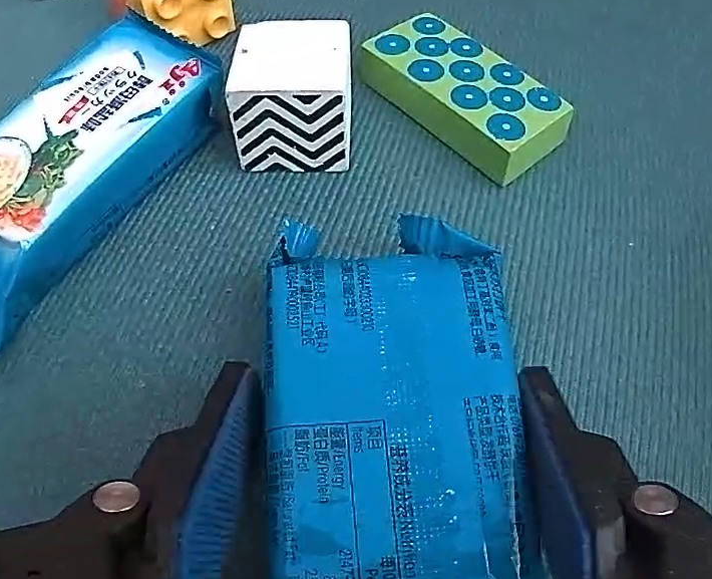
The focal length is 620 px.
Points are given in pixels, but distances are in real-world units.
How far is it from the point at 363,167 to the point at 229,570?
0.108 meters

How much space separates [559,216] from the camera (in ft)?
0.514

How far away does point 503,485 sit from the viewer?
0.099 meters

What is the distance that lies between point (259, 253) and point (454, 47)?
8.4 cm

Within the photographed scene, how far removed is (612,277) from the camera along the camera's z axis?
146mm

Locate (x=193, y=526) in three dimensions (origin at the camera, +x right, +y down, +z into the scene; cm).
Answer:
(-2.3, 3.3, 8.0)

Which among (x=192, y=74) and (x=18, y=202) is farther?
(x=192, y=74)

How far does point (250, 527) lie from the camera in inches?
4.55

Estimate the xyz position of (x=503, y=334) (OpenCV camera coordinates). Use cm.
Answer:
(2.7, 0.9, 11.3)

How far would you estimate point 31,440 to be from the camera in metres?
0.125

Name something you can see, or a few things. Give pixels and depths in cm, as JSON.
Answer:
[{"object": "sealed packet", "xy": [397, 442], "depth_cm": 10.3}, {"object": "cube", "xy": [292, 95], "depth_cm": 14.3}, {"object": "cracker pack", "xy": [71, 166], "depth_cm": 14.0}]

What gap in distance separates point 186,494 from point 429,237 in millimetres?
77

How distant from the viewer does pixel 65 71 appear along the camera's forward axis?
160 mm

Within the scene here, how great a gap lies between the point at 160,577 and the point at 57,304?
0.095 m

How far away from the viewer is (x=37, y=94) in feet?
0.507

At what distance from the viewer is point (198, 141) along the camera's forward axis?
0.547 ft

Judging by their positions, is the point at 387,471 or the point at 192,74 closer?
the point at 387,471
